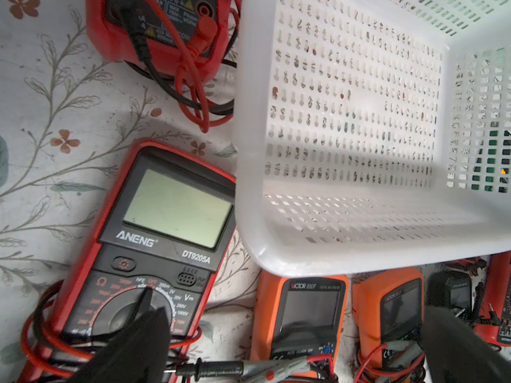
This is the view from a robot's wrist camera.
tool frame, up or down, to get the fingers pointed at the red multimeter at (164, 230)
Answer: down
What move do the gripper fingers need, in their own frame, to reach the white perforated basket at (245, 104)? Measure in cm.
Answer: left: 2.2 cm, then up: 5.5 cm, then forward: 6.6 cm
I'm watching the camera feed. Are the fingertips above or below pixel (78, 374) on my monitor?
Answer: above
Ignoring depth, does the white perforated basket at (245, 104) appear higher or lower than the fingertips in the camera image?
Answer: higher
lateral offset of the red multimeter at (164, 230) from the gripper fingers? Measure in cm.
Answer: left: 8.4 cm
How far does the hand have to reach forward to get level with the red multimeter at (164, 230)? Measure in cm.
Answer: 8.2 cm
